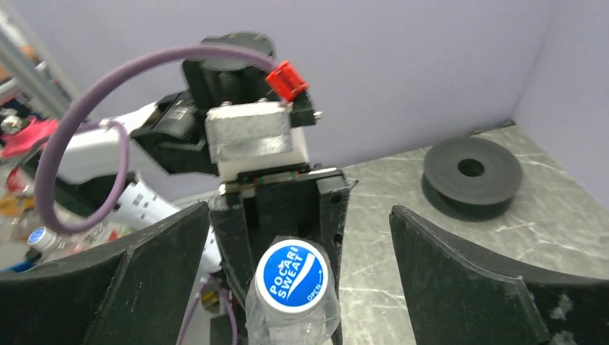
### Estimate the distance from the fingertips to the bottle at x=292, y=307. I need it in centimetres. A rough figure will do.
5cm, roughly.

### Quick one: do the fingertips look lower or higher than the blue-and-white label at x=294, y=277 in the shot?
The fingertips are higher in the shot.

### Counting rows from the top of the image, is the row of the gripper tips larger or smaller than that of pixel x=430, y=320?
The row number is smaller for the gripper tips.

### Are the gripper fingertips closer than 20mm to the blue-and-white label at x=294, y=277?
No.

